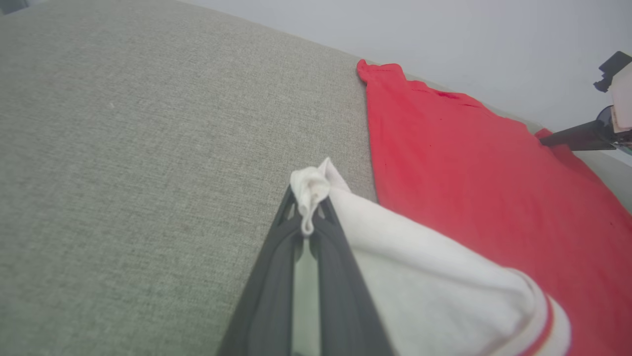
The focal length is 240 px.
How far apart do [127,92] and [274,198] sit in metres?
0.137

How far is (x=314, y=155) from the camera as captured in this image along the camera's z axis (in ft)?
0.590

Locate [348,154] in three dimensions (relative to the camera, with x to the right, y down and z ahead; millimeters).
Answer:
(27, -12, 190)

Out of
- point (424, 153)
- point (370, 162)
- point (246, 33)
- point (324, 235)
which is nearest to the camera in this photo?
point (324, 235)

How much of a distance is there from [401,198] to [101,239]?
17.8 cm

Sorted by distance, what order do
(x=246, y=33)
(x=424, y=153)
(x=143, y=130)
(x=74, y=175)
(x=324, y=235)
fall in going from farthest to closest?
1. (x=246, y=33)
2. (x=424, y=153)
3. (x=143, y=130)
4. (x=74, y=175)
5. (x=324, y=235)

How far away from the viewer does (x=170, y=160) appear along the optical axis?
0.147 meters

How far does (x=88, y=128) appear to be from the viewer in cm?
14.5

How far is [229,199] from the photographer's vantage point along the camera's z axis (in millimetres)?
141

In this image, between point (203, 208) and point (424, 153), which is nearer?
point (203, 208)

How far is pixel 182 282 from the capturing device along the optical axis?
4.39 inches

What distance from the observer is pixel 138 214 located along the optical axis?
12.3cm

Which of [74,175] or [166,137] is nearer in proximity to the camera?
[74,175]

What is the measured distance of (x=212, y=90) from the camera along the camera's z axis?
19.6cm

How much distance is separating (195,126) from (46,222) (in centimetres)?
9.3

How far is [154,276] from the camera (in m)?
0.110

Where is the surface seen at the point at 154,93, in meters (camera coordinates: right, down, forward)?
(-0.119, -0.057, 0.178)

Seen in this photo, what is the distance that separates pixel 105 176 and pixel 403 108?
0.854 feet

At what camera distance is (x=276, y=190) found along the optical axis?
15.3 cm

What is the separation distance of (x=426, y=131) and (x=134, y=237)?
9.95 inches

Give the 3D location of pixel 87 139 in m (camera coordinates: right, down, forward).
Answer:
(-0.137, -0.019, 0.141)

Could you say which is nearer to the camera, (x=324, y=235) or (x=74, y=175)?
(x=324, y=235)

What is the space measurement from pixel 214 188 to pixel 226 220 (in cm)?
2.2
